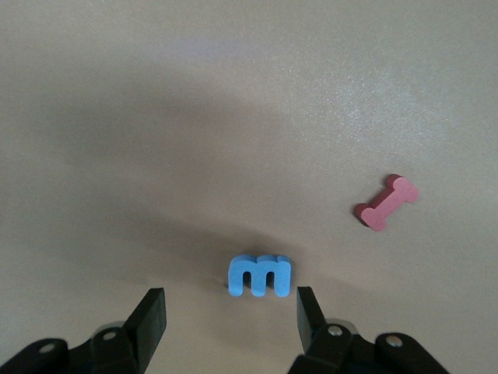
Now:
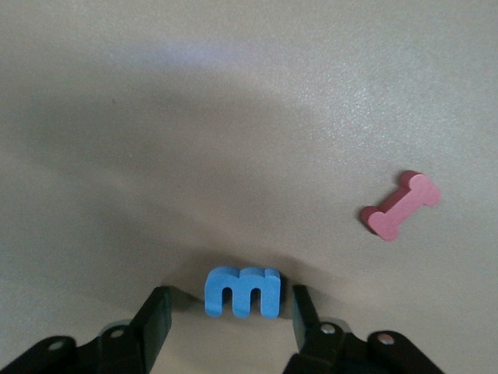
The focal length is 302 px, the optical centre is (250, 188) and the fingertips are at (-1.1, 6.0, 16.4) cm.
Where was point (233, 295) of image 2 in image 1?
[252, 278]
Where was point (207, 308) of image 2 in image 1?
[230, 288]
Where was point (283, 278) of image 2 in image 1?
[292, 263]
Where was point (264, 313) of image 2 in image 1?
[277, 292]
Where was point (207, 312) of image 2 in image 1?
[230, 291]
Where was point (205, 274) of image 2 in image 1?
[228, 260]
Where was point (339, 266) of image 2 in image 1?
[338, 253]
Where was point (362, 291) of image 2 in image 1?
[357, 273]
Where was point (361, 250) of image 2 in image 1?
[355, 239]
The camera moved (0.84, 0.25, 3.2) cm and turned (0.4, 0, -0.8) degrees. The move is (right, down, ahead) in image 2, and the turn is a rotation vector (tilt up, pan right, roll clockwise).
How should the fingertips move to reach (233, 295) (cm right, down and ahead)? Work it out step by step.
In image 1: (252, 278)
Lens distortion: small
Without the rotation = (252, 278) rotated by (-0.4, 0, 0.8) degrees = (251, 280)
Parallax in x = 251 − 233 = 18 px
Pixels from centre = 251 − 250 = 1 px
Depth = (focal length × move right − pixels from centre × move ahead) / parallax = (302 × 0.84 − 1 × 3.2) / 18 = (253.68 − 3.2) / 18 = 250.48 / 18 = 13.9 cm
Right of the camera = (x − centre x) × depth / focal length = (233 − 250) × 13.9 / 302 = -0.8 cm
Down from the camera = (y − centre y) × depth / focal length = (295 − 188) × 13.9 / 302 = 4.9 cm
From the fingertips = (right, down, depth) − fingertips = (-0.8, 4.9, 13.9) − (-1.1, 6.0, 16.4) = (0.3, -1.1, -2.5) cm
Would closing now pinch that exact spot? maybe
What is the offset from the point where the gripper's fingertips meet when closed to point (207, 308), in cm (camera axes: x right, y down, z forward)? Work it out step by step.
In image 1: (230, 288)
Lens distortion: small
Without the rotation = (230, 288) rotated by (-0.4, 0, 0.8) degrees = (229, 290)
Parallax in x = 229 − 207 = 22 px
Pixels from centre = 229 − 250 = -21 px
Depth = (focal length × move right − pixels from centre × move ahead) / parallax = (302 × 0.84 − (-21) × 3.2) / 22 = (253.68 − (-67.2)) / 22 = 320.88 / 22 = 14.6 cm
Right of the camera = (x − centre x) × depth / focal length = (207 − 250) × 14.6 / 302 = -2.1 cm
Down from the camera = (y − centre y) × depth / focal length = (308 − 188) × 14.6 / 302 = 5.8 cm
From the fingertips = (right, down, depth) − fingertips = (-2.1, 5.8, 14.6) − (-1.1, 6.0, 16.4) = (-1.0, -0.2, -1.8) cm
Would closing now pinch that exact spot? yes
